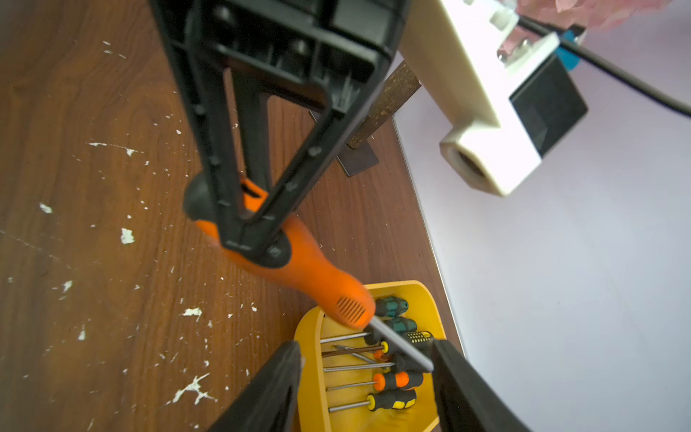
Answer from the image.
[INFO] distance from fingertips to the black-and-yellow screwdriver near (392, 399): 29 cm
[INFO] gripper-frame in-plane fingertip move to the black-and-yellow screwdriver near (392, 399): 4 cm to the right / 26 cm down
